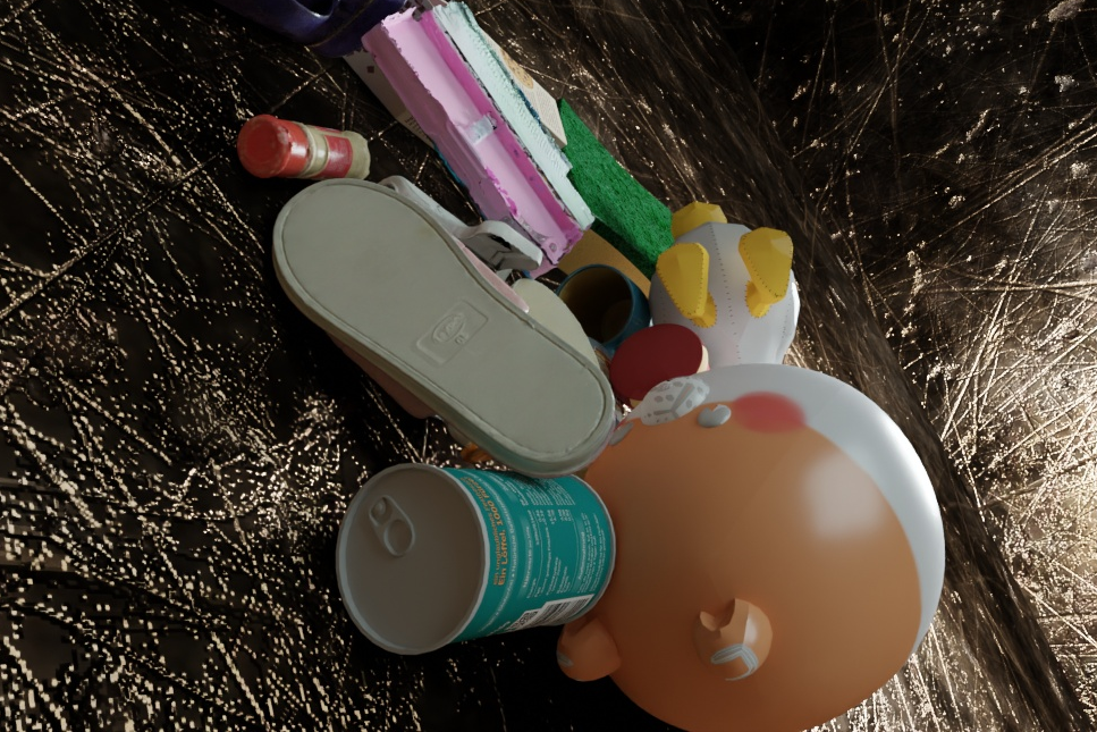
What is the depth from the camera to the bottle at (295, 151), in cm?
74.0
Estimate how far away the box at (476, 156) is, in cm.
86.9
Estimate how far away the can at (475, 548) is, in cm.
61.4
